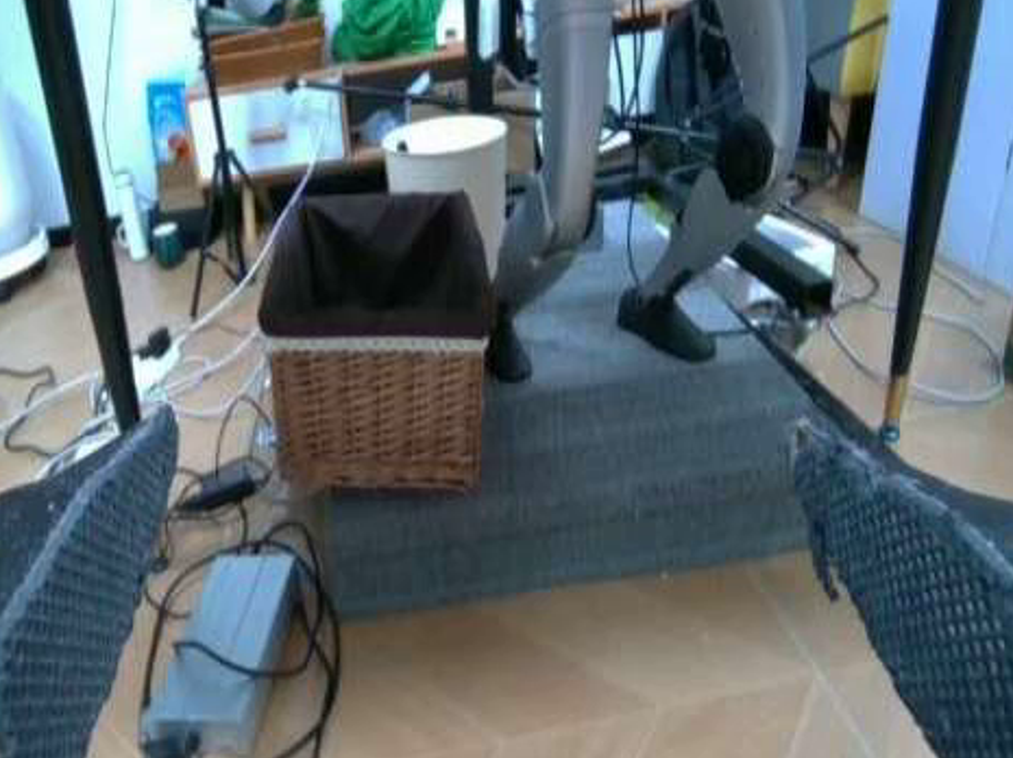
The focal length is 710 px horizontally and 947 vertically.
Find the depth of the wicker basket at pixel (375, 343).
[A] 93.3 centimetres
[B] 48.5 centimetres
A
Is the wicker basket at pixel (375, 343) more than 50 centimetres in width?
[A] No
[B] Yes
A
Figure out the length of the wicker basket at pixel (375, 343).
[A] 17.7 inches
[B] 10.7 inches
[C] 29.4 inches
A
